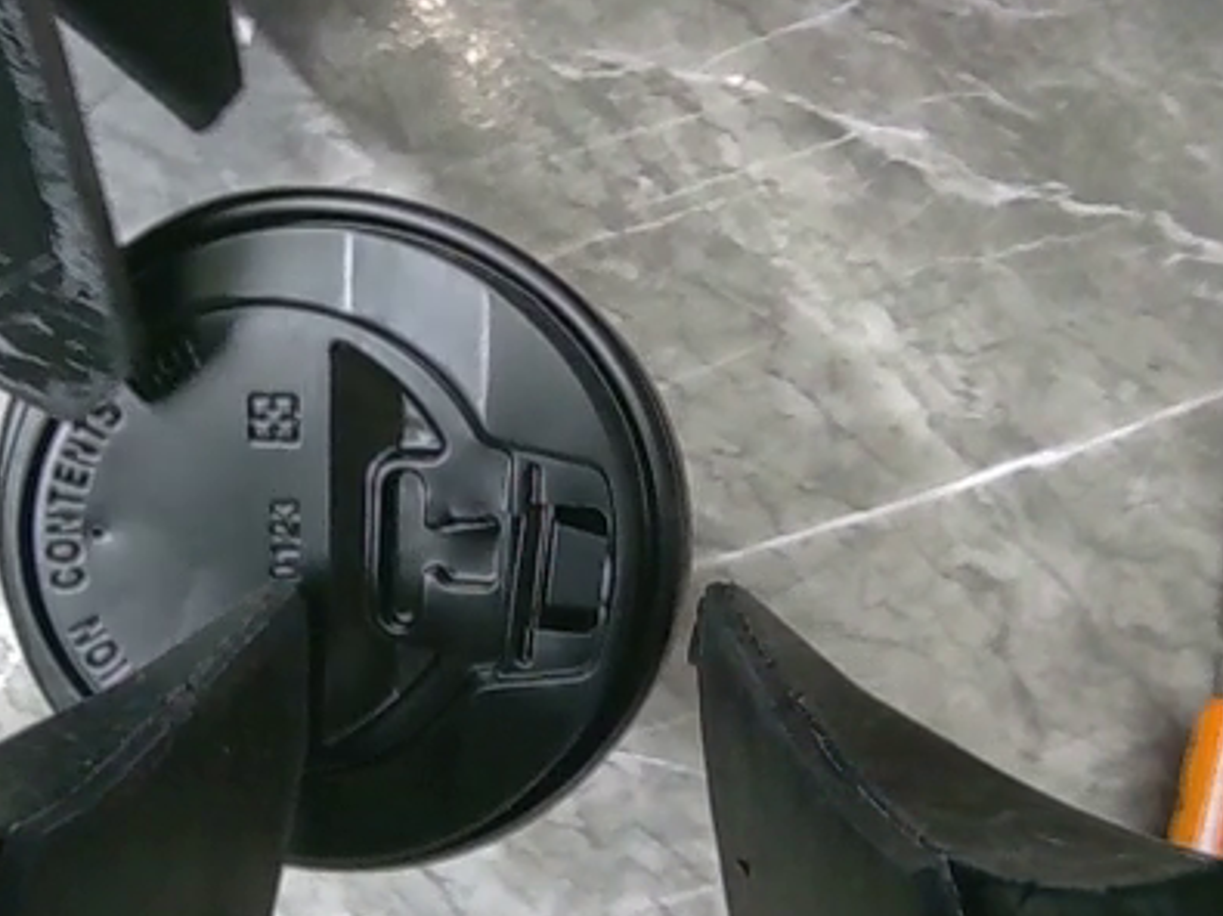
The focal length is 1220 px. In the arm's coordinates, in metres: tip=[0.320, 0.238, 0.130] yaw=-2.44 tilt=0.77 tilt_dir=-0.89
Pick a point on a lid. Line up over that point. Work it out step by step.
Lid: at (345, 552)
Going straight down, the gripper lands at: (503, 608)
Offset right in the picture ≈ -0.018 m
Offset up in the picture ≈ 0.008 m
Picture right, in the arm's axes = (cos(yaw), sin(yaw)) = (cos(-2.44), sin(-2.44)) = (-0.764, -0.645)
Picture up, in the arm's axes = (-sin(yaw), cos(yaw)) = (0.645, -0.764)
Move = offset right × picture right + offset up × picture up = -0.018 × (-0.764, -0.645) + 0.008 × (0.645, -0.764) = (0.019, 0.005) m
Target = tip + move = (0.320, 0.238) + (0.019, 0.005) = (0.339, 0.243) m
Length of the move = √(0.019² + 0.005²) = 0.01965 m
Already lined up (within 0.02 m)? 0.01965 < 0.02, so yes
